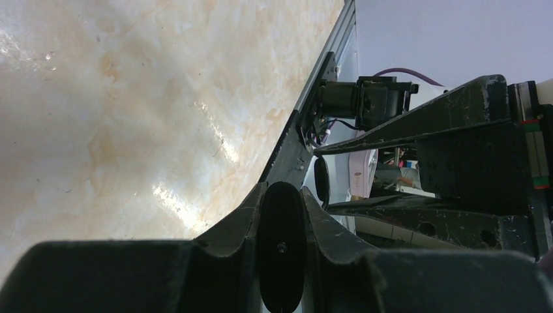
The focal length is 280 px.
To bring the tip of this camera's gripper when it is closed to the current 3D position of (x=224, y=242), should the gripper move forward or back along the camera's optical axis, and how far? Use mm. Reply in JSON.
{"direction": "back", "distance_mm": 72}

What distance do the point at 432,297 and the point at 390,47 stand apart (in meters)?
0.784

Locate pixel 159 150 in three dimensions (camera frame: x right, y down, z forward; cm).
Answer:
(-8.7, -0.4, 20.2)

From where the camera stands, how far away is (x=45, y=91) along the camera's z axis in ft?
0.439

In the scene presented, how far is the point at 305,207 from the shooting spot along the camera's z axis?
11.6 centimetres

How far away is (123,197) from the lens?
0.592 feet

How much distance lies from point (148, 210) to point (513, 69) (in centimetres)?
81.0

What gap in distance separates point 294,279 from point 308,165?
396mm

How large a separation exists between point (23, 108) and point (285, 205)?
0.417 feet

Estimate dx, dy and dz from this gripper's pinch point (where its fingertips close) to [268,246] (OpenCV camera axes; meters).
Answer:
(-0.004, 0.012, -0.052)

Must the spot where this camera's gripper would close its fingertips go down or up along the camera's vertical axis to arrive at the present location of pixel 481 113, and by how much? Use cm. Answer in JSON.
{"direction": "up", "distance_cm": 3.8}

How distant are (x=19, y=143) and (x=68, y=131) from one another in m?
0.021

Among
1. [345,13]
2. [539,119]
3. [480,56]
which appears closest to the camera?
[539,119]

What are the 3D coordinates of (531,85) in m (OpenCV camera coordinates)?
(0.113, -0.032, 0.126)

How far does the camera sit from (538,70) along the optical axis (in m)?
0.628

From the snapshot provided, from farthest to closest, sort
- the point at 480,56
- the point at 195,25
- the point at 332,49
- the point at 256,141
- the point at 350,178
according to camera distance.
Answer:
the point at 350,178 → the point at 480,56 → the point at 332,49 → the point at 256,141 → the point at 195,25

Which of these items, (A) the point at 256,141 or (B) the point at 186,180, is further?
(A) the point at 256,141

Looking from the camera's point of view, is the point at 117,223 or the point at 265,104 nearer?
the point at 117,223

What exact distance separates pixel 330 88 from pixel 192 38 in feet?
0.964

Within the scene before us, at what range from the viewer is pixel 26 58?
0.413 ft

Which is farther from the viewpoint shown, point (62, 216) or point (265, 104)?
point (265, 104)

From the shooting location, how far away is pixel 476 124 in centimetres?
12.7

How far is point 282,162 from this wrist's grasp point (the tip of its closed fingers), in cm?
25.2

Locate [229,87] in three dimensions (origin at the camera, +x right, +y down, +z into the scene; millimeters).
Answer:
(-49, -66, 266)

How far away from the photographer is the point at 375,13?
0.659 metres

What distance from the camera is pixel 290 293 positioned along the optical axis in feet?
0.323

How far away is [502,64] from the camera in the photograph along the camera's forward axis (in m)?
0.644
